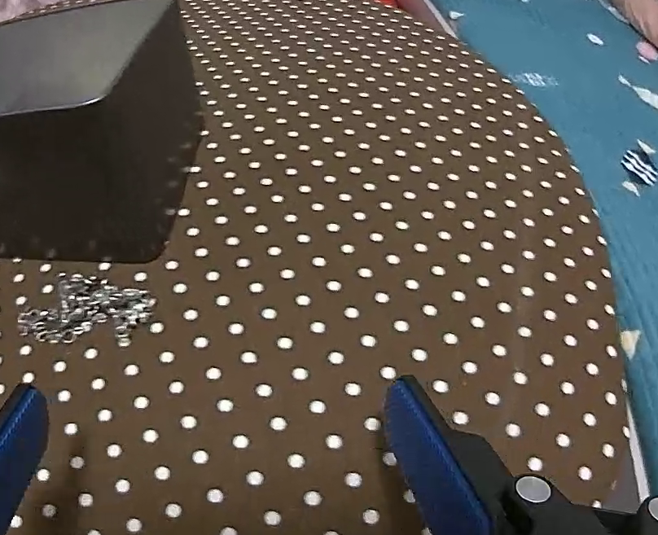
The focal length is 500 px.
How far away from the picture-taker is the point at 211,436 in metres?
0.134

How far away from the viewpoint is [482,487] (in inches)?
3.10

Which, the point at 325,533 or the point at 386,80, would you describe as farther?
the point at 386,80

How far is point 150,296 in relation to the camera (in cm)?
16.5

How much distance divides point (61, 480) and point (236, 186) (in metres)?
0.131

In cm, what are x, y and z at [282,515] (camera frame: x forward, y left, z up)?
(12.1, 1.0, -6.5)

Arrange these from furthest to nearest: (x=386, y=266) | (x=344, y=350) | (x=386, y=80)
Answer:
1. (x=386, y=80)
2. (x=386, y=266)
3. (x=344, y=350)

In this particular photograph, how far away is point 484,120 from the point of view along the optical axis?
0.236 metres

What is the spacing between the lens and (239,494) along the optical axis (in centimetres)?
12.4

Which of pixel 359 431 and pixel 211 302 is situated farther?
pixel 211 302

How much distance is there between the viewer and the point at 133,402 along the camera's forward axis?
140 millimetres

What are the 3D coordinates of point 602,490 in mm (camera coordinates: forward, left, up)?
(121, -83, -62)

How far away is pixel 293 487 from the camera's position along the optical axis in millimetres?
126

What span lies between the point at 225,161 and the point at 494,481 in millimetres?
174

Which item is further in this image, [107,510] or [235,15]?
[235,15]

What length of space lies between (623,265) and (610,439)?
1.666 ft

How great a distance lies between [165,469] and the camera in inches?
5.01

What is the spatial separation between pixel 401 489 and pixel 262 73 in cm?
22.4

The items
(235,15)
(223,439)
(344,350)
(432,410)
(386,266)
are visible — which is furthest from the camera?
(235,15)

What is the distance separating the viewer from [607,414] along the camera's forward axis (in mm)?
136

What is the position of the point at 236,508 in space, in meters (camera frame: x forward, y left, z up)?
(0.121, 0.022, -0.064)

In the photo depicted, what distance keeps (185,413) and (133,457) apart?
0.020 m

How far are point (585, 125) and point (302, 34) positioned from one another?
0.635 meters
